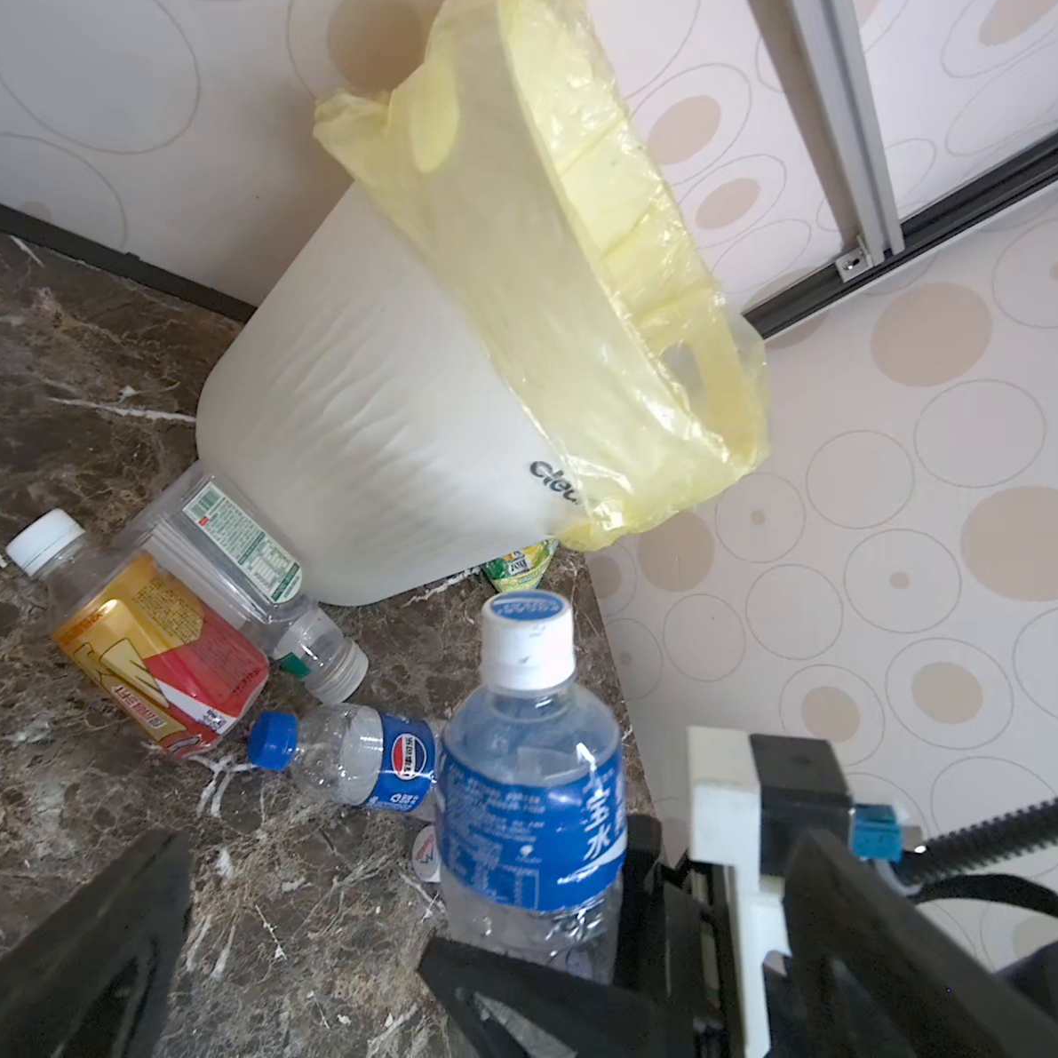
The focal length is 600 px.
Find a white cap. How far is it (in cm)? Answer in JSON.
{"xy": [526, 626], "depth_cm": 18.4}
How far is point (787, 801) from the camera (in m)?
0.169
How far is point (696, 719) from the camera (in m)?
0.764
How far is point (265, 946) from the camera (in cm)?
33.7
